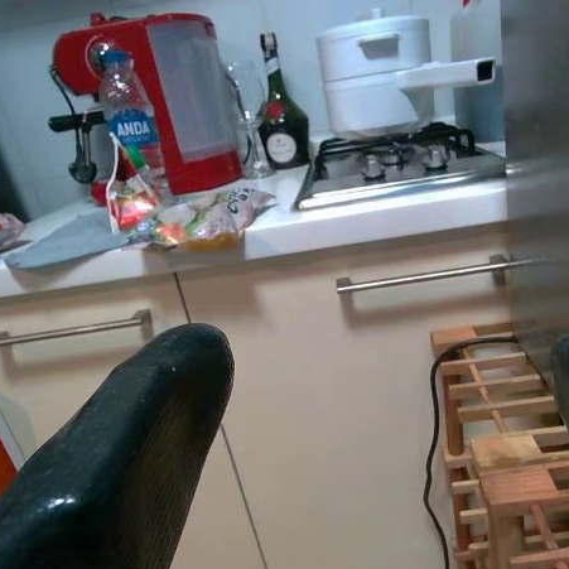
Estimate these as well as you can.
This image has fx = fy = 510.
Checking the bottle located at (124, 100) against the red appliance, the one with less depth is the bottle.
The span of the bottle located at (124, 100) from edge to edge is 5.2 centimeters.
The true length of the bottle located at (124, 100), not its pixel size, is 18.3 centimeters.
